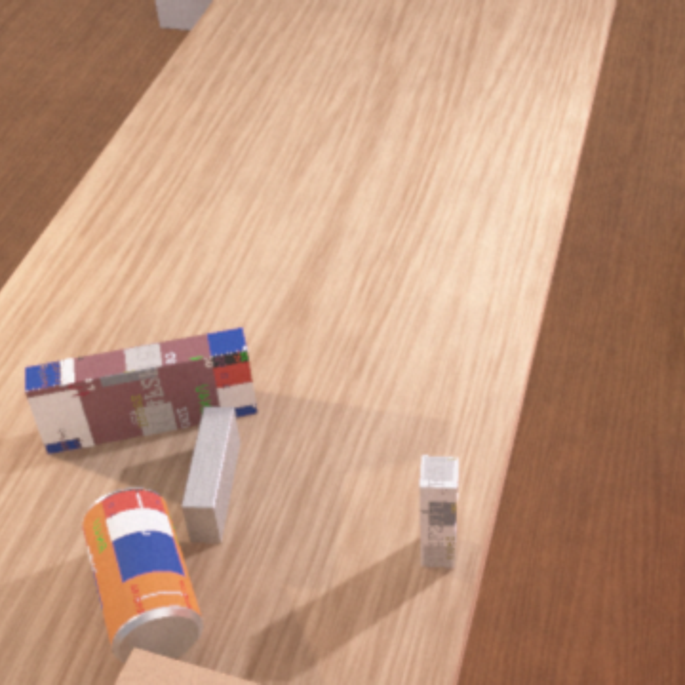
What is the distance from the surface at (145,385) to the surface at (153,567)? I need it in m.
0.187
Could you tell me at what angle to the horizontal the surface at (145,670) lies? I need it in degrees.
0
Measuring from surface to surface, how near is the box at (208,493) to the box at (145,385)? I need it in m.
0.023
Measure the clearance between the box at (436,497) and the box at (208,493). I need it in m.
0.159
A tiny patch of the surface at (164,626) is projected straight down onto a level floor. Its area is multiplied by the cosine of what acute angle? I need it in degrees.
89
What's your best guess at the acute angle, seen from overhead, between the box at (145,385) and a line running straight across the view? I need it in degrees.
12
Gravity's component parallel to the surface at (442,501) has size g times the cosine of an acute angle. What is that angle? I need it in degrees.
0
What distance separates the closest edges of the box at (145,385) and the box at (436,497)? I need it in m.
0.194
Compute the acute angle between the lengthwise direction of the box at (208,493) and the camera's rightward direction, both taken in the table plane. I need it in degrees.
85
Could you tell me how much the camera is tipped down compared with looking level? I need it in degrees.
44
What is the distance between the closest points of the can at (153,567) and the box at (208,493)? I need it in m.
0.010
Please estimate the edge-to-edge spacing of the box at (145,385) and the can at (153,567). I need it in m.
0.103
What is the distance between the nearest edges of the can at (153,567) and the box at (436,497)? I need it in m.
0.171
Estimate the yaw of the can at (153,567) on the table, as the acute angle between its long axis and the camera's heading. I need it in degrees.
16
